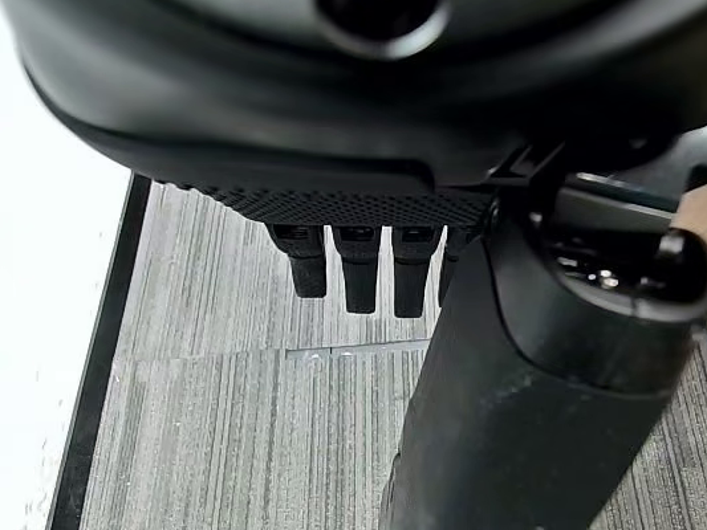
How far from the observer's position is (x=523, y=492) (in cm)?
6.7

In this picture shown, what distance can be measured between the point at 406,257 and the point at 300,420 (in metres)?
0.539

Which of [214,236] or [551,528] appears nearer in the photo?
[551,528]

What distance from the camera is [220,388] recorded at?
65.8 cm

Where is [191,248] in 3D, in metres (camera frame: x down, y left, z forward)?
(-0.029, 0.299, 0.786)

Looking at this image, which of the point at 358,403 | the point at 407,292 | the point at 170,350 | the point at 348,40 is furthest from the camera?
the point at 170,350

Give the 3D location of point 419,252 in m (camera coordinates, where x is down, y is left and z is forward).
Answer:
(-0.004, -0.022, 0.131)

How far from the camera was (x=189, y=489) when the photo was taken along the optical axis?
600 mm

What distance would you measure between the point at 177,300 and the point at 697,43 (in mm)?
789

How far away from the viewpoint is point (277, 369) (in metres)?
0.651

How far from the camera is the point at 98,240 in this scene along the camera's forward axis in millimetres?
751

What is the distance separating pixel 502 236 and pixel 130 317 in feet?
2.643

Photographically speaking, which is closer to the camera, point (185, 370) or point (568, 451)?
point (568, 451)

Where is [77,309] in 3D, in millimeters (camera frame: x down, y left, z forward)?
(74, 446, 698)

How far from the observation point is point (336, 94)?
51mm

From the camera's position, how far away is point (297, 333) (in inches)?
26.30

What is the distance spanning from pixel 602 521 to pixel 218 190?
598mm

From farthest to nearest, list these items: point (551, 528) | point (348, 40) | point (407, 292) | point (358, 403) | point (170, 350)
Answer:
point (170, 350) > point (358, 403) > point (407, 292) > point (551, 528) > point (348, 40)

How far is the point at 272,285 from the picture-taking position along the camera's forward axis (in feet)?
2.351

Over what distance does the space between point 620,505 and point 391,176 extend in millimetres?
593

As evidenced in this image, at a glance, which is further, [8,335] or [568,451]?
[8,335]

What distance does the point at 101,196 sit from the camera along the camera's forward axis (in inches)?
30.32

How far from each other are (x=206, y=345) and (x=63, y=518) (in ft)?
1.011
